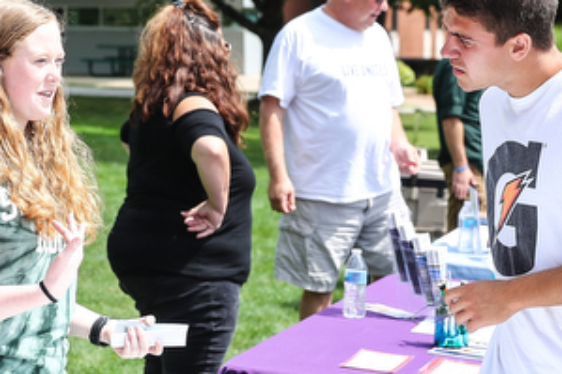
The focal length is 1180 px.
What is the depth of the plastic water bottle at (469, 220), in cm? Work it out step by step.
Opposite edges: (472, 186), (472, 254)
True span ~ 30.6 cm
Apparent span = 254 - 186 = 68 px
Depth = focal length * true span / apparent span = 1180 * 30.6 / 68 = 531.0 cm
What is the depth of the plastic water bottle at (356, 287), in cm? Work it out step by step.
Opposite edges: (356, 248), (352, 318)
True span ~ 26.6 cm
Apparent span = sqrt((356 - 352)**2 + (318 - 248)**2) = 70 px
Depth = focal length * true span / apparent span = 1180 * 26.6 / 70 = 448.4 cm
